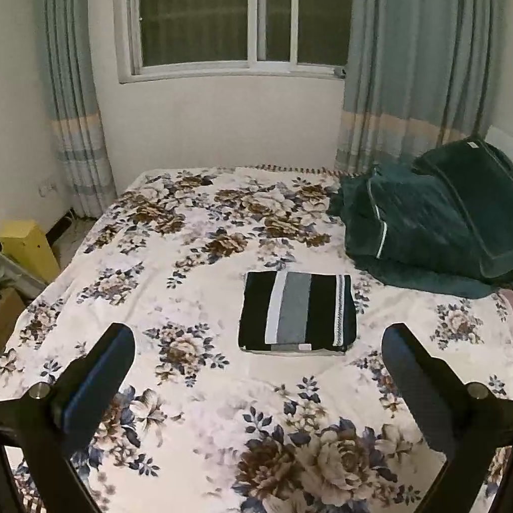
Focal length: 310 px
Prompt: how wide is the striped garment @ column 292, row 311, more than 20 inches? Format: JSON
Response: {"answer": false}

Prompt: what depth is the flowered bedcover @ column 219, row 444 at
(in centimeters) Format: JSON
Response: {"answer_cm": 53.5}

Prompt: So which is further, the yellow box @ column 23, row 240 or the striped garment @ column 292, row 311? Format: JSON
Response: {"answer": "yellow box"}

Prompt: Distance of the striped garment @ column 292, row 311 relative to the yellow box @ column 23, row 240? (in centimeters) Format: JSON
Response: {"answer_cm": 144.2}

